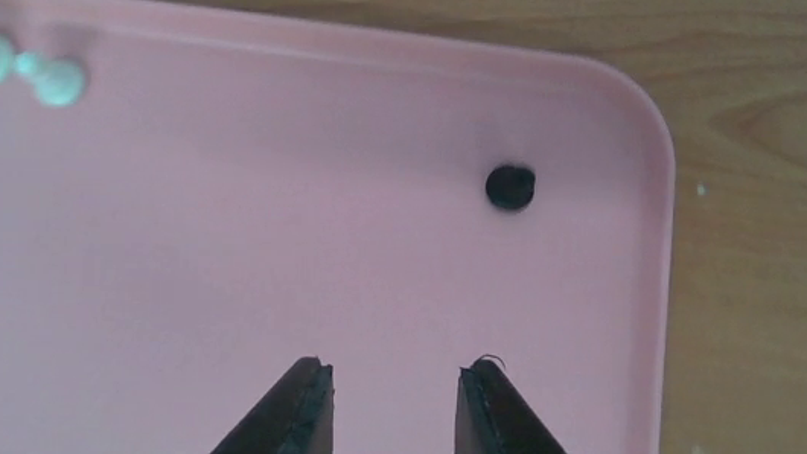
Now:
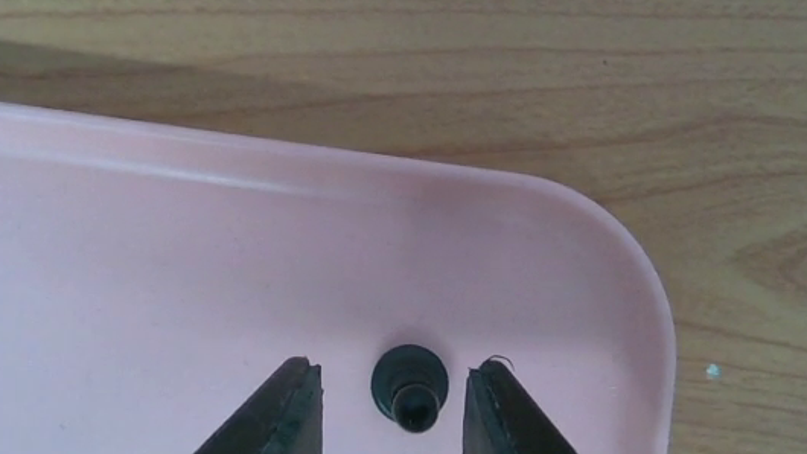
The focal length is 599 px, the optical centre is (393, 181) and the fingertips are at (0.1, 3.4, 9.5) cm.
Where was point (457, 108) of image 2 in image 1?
[532, 27]
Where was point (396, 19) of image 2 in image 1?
out of view
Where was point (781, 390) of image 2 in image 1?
[746, 203]
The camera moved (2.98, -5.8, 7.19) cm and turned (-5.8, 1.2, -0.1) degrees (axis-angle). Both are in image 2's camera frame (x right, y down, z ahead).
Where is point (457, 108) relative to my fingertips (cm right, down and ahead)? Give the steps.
In image 1: (532, 27)
Lens distortion: small
With the camera's turn undone = (532, 27) rotated by (5.8, -1.2, 0.1) degrees = (523, -38)
Disparity in y = -38 - 108 = -146 px
Pixels from centre = -38 - 181 = -219 px
Depth = (focal length * move down - pixels from centre * move ahead) / disparity = (599 * (-5.8) - (-219) * 7.19) / (-146) = (-3474.2 - (-1574.61)) / (-146) = -1899.59 / (-146) = 13.0 cm
Right of the camera = (x - centre x) * depth / focal length = (457 - 393) * 13.0 / 599 = 1.4 cm
Down from the camera = (y - centre y) * depth / focal length = (108 - 181) * 13.0 / 599 = -1.6 cm
From the fingertips = (right, down, depth) - fingertips = (1.4, -1.6, 13.0) - (0.1, 3.4, 9.5) = (1.3, -5.0, 3.5) cm
Between the fingers? no
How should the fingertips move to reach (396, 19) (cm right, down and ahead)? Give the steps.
In image 1: out of view, so can't triangulate
Estimated depth ~ 13.2 cm
Right of the camera = (x - centre x) * depth / focal length = (396 - 393) * 13.2 / 599 = 0.1 cm
Down from the camera = (y - centre y) * depth / focal length = (19 - 181) * 13.2 / 599 = -3.6 cm
From the fingertips = (right, down, depth) - fingertips = (0.1, -3.6, 13.2) - (0.1, 3.4, 9.5) = (0.0, -7.0, 3.7) cm
Between the fingers? no
